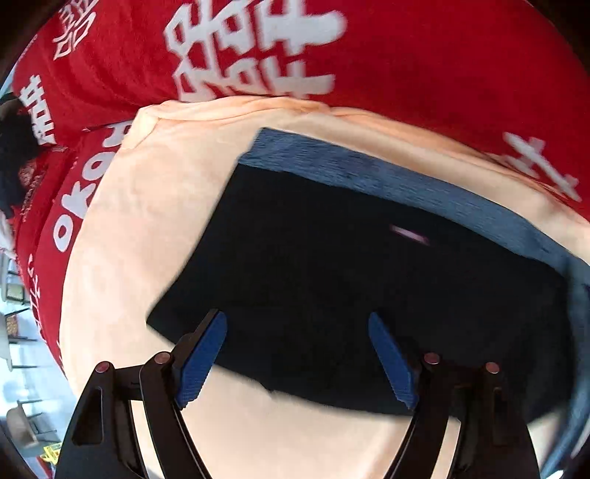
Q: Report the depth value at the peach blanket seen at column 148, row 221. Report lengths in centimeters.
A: 22.4 cm
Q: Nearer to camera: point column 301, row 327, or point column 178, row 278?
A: point column 301, row 327
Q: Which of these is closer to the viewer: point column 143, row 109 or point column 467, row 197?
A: point column 467, row 197
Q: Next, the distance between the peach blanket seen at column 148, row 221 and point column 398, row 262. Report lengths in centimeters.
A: 26.6 cm
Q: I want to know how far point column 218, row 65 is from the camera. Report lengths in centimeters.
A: 17.0 cm
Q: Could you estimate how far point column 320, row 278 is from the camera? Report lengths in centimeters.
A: 18.3 cm
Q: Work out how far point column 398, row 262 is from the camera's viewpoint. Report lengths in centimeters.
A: 17.9 cm
